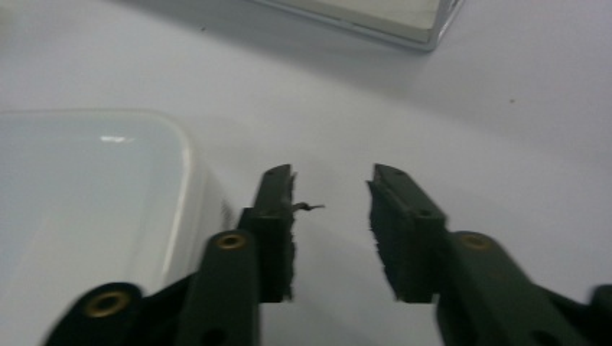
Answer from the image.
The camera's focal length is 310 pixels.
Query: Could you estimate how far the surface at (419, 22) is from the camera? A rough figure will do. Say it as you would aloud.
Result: one hundred eighty-five millimetres
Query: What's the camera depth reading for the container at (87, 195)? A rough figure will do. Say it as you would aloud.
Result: one hundred eighty-three millimetres
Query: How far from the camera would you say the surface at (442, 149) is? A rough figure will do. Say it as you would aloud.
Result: one hundred sixty-three millimetres
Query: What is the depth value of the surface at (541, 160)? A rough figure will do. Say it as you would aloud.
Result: one hundred fifty-two millimetres
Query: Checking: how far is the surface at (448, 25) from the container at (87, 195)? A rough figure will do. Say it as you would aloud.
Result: two hundred forty-five millimetres
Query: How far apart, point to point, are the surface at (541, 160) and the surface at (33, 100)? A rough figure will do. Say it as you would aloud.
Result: three hundred twenty-nine millimetres
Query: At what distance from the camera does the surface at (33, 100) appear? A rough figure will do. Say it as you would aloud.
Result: two hundred thirty millimetres
